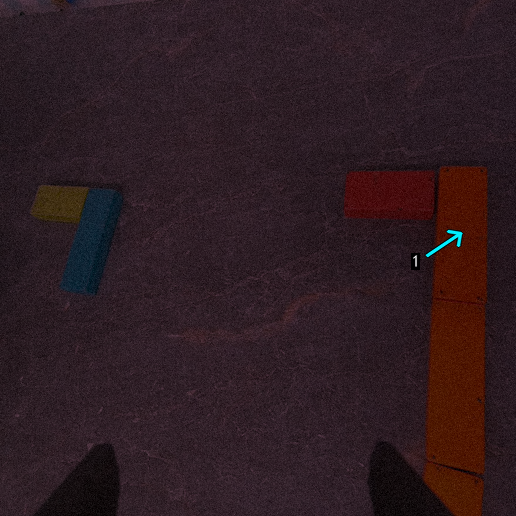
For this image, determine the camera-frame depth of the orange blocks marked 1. It's about 25.8 centimetres away.
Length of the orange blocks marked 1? Roughly 8.8 centimetres.
